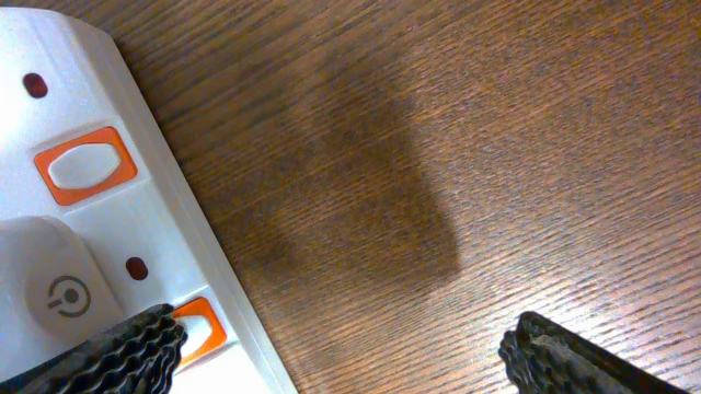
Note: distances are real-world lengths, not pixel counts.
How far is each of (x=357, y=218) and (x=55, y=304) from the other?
0.263 ft

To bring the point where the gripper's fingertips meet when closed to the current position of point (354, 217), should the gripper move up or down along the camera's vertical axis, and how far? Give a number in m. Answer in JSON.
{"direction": "up", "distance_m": 0.028}

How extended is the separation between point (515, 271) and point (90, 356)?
11.6cm

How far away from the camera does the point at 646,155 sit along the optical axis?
11.0 cm

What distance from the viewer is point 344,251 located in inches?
4.73

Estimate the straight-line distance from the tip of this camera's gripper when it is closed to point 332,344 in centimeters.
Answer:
3.5

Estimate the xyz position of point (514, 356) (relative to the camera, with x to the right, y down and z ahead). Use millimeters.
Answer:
(45, 44, 96)

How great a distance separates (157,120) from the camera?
0.385 feet

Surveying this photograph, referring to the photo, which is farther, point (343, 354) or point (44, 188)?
point (343, 354)

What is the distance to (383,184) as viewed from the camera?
0.382ft

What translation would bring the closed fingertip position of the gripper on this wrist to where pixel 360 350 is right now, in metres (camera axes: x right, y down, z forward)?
(0.005, 0.020, 0.030)

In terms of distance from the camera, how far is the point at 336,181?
4.61 inches

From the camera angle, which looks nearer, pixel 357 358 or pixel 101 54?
pixel 101 54

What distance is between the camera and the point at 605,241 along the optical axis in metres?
0.115

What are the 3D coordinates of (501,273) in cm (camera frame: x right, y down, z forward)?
(5.1, 2.6, 11.8)

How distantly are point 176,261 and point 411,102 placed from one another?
8.5 centimetres

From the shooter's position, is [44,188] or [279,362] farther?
[279,362]

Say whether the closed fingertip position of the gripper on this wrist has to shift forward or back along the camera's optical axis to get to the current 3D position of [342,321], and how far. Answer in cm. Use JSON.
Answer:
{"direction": "forward", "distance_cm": 2.8}

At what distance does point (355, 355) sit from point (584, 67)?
0.119 m

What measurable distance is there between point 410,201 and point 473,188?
0.021 m

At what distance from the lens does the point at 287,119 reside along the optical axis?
0.378ft

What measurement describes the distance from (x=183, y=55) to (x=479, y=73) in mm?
94

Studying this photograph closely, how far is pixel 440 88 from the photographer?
11.1cm

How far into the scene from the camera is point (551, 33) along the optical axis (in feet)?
0.351

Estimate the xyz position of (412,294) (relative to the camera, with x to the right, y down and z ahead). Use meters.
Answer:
(0.022, 0.034, 0.121)
